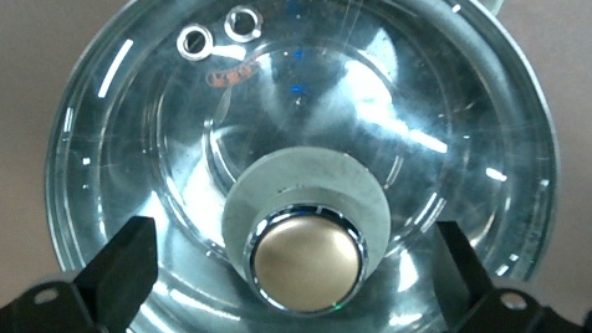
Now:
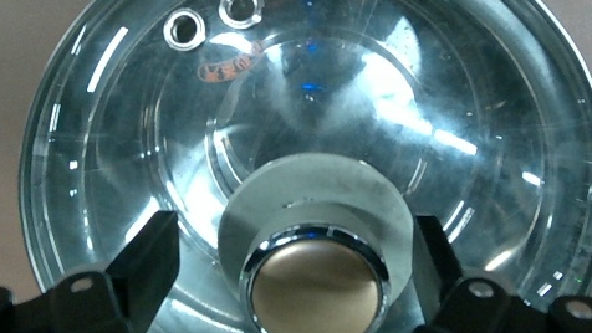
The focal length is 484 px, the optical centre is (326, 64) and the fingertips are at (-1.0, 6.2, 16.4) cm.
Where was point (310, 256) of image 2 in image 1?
[302, 229]
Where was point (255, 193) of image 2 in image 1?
[255, 180]
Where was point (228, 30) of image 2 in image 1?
[232, 43]
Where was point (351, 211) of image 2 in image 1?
[336, 195]
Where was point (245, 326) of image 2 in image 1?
[239, 310]
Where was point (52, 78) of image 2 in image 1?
[76, 85]
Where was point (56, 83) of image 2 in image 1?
[78, 89]
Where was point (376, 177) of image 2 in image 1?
[357, 166]
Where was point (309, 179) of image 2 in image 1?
[300, 168]
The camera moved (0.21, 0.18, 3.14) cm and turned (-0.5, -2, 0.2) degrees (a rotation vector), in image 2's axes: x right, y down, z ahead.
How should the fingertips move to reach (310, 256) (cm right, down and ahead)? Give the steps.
Match in image 1: (302, 229)
Lens distortion: small
Without the rotation = (302, 229) rotated by (0.5, 2, -0.2) degrees = (320, 224)
Disparity in y = 224 - 256 = -32 px
Pixels from centre = 224 - 64 = 160 px
Depth = (focal length × move down - pixels from centre × move ahead) / disparity = (484 × 0.18 - 160 × 3.14) / (-32) = (87.12 - 502.4) / (-32) = -415.28 / (-32) = 13.0 cm
Right of the camera = (x - centre x) × depth / focal length = (310 - 326) × 13.0 / 484 = -0.4 cm
Down from the camera = (y - centre y) × depth / focal length = (256 - 64) × 13.0 / 484 = 5.2 cm
Offset = (right, down, depth) - fingertips = (-0.4, 5.2, 13.0) - (-1.0, 6.2, 16.4) = (0.6, -1.0, -3.4) cm
If I closed now, would that point be between the fingertips? maybe
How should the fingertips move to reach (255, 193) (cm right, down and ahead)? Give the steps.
Match in image 1: (255, 180)
Lens distortion: small
Without the rotation = (255, 180) rotated by (0.5, 2, -0.2) degrees = (273, 175)
Disparity in x = 273 - 255 = 18 px
Pixels from centre = 273 - 326 = -53 px
Depth = (focal length × move right - pixels from centre × move ahead) / disparity = (484 × 0.21 - (-53) × 3.14) / 18 = (101.64 - (-166.42)) / 18 = 268.06 / 18 = 14.9 cm
Right of the camera = (x - centre x) × depth / focal length = (255 - 326) × 14.9 / 484 = -2.2 cm
Down from the camera = (y - centre y) × depth / focal length = (193 - 64) × 14.9 / 484 = 4.0 cm
Offset = (right, down, depth) - fingertips = (-2.2, 4.0, 14.9) - (-1.0, 6.2, 16.4) = (-1.2, -2.2, -1.5) cm
If I closed now, would that point be between the fingertips? no
